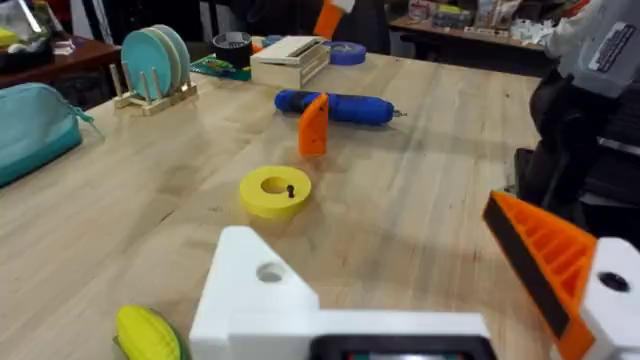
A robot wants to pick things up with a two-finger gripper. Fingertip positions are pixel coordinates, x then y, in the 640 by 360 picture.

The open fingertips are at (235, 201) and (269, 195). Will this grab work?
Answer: Yes

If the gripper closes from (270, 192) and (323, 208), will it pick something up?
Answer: Yes

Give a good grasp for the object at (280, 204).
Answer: [[265, 225], [279, 191]]

